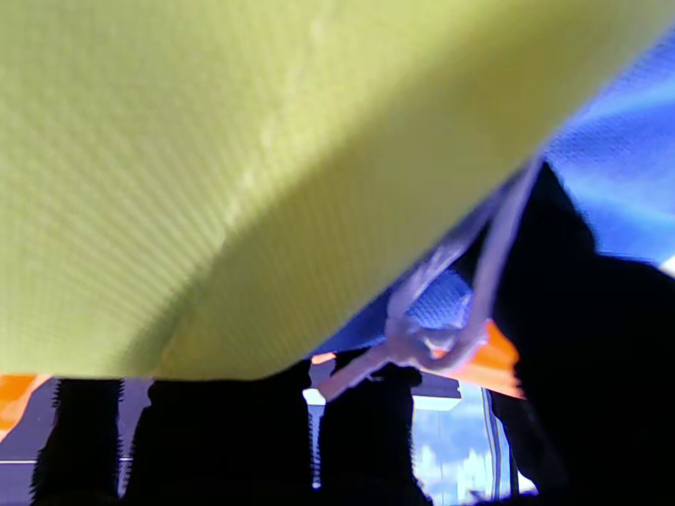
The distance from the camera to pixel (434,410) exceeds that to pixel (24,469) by 493 millimeters.
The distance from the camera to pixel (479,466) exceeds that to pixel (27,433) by 546 millimeters.
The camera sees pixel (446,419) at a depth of 921 millimeters.
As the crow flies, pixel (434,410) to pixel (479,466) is 202 millimeters.
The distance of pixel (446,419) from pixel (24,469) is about 813 millimeters.
